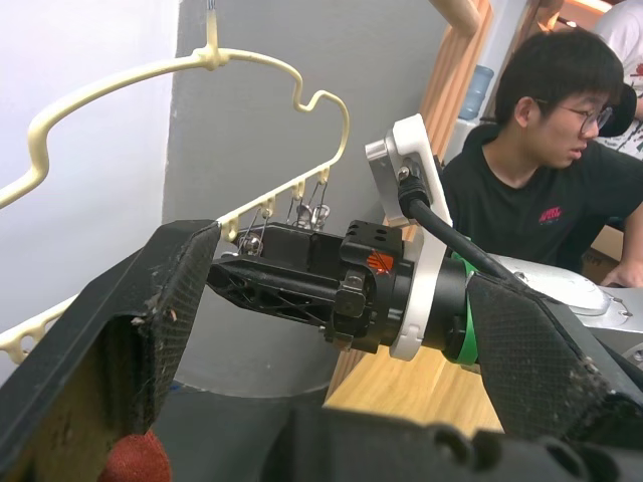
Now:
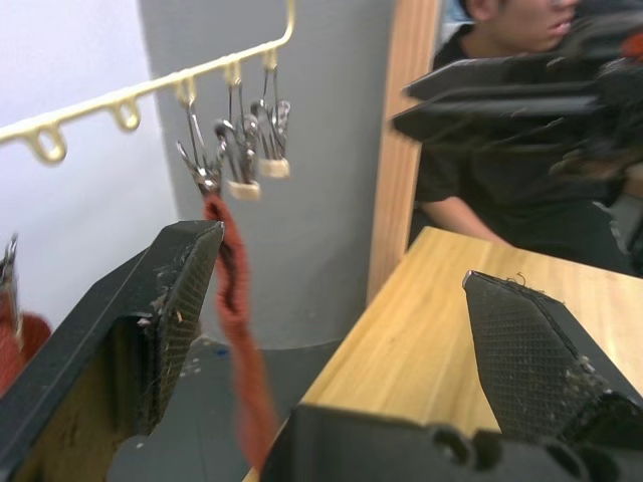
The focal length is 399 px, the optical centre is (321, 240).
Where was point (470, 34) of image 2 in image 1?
[495, 141]
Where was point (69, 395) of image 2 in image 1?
on the gripper
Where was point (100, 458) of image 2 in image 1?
on the gripper
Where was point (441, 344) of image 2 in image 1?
hidden
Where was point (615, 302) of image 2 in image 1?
hidden
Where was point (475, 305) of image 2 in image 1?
on the gripper
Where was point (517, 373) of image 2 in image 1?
on the gripper
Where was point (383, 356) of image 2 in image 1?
hidden
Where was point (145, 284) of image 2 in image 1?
on the gripper
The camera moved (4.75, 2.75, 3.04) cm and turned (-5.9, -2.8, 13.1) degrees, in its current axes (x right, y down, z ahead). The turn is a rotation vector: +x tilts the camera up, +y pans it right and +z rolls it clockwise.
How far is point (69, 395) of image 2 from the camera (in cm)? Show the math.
In image 1: it moves with the camera, so can't triangulate
Depth ≈ 6.1 cm
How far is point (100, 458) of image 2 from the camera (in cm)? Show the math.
In image 1: it moves with the camera, so can't triangulate
Depth ≈ 6.7 cm
